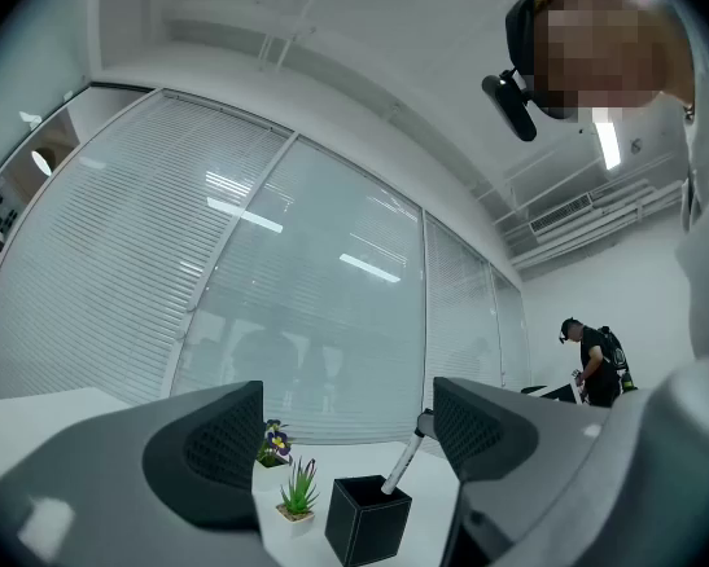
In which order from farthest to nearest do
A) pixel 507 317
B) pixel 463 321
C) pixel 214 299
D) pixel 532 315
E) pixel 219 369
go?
pixel 532 315 → pixel 507 317 → pixel 463 321 → pixel 214 299 → pixel 219 369

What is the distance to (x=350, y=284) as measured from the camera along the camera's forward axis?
2.958 ft

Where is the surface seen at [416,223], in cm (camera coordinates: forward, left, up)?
(136.8, -45.7, 44.5)

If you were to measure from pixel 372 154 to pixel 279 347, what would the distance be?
150.4 centimetres

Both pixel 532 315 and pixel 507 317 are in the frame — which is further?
pixel 532 315

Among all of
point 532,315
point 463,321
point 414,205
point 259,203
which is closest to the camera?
point 259,203

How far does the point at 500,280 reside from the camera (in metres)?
2.010

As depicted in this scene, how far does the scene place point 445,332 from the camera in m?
1.147

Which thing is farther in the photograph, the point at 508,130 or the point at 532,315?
the point at 532,315

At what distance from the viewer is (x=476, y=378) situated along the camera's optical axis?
3.923 feet

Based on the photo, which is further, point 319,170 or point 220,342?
point 319,170

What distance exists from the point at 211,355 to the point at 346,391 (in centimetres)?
51.9

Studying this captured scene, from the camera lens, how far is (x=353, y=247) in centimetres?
97.8

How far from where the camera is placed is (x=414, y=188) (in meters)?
1.530

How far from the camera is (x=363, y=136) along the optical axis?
1417 millimetres

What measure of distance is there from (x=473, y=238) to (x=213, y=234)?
2224 millimetres

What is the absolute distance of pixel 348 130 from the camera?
1.339 m

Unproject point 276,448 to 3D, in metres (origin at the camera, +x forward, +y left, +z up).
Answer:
(0.301, 0.154, -0.327)

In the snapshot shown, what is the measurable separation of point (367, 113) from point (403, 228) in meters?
1.456

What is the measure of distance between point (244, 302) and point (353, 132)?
5.024 feet

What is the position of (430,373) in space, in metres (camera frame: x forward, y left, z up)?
(0.978, -0.422, -0.497)

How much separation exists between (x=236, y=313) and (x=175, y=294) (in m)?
0.225

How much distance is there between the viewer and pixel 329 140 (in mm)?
1177
